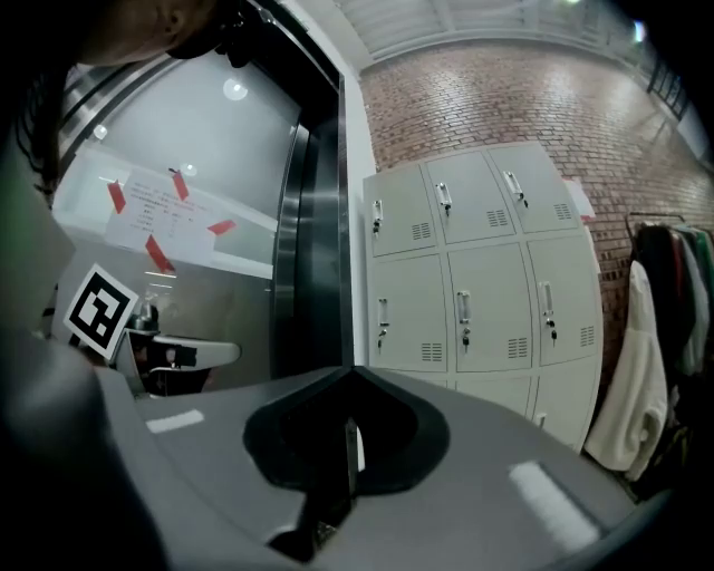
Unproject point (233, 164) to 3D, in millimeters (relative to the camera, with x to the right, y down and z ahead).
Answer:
(-433, -417, 436)

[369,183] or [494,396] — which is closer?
[494,396]

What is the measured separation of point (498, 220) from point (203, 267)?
94.2 centimetres

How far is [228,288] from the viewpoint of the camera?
1.380 ft

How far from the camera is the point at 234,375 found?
1.290 feet

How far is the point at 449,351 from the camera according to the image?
50.1 centimetres

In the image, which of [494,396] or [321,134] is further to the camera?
[321,134]

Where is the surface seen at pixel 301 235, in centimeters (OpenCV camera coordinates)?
(-22.6, -19.3, 65.0)

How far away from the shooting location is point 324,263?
57.5cm

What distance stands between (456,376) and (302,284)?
24.75 inches

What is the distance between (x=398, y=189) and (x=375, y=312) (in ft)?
1.793

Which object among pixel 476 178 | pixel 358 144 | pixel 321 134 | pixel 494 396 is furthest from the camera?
pixel 358 144

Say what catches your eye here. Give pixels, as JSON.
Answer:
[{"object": "notice", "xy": [169, 206]}]

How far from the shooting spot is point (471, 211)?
0.525 metres

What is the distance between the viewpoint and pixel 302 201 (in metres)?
0.687

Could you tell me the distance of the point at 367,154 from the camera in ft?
3.710

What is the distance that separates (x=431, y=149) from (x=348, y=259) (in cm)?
119.3

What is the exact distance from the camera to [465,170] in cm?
54.5
